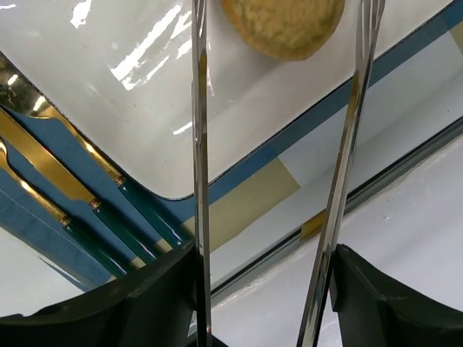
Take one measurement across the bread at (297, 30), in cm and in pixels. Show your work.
Real size ≈ 5.1 cm
Opposite edges: (236, 30), (334, 30)
Size in pixels = 334 - 236 = 98 px
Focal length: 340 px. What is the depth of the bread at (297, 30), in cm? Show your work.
Distance = focal length × real size / size in pixels = 340 × 5.1 / 98 = 17.7 cm
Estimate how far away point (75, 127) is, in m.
0.209
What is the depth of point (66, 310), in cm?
7.4
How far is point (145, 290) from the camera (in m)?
0.092
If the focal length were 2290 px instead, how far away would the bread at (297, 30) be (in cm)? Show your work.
Distance = focal length × real size / size in pixels = 2290 × 5.1 / 98 = 119.2 cm
